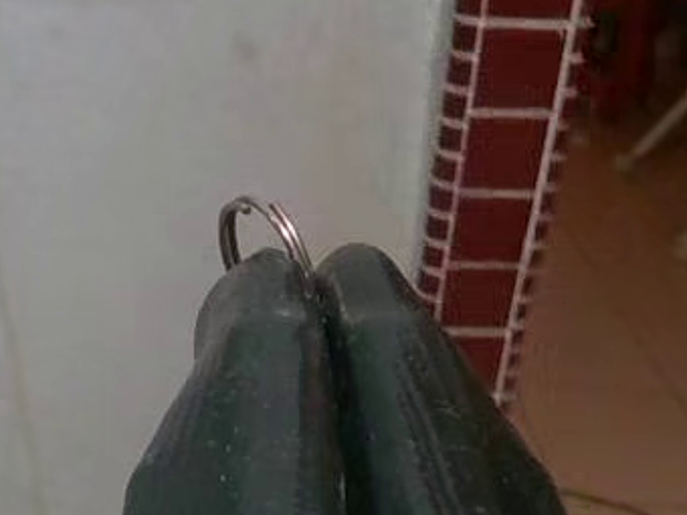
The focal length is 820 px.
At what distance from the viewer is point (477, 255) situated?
52.8 centimetres

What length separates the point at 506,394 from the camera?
0.579 metres

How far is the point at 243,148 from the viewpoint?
0.527 meters

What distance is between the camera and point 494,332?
553 mm

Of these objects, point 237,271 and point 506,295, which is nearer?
point 237,271

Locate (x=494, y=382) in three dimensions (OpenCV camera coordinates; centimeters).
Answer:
(9.9, 8.4, 57.2)

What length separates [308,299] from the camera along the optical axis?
0.276 feet

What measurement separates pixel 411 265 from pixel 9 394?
1.064 feet

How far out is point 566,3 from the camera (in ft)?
1.505

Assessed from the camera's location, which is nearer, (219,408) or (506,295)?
(219,408)

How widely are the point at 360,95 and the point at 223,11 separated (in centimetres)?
10.0

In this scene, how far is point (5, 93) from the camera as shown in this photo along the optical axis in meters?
0.506

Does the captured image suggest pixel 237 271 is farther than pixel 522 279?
No

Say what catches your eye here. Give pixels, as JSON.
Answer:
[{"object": "key ring", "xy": [265, 227]}]

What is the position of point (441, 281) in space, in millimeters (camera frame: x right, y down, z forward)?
(61, 15, 538)

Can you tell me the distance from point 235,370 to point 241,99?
0.460m

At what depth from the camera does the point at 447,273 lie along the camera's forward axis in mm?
535

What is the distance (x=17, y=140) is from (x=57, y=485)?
0.298 m
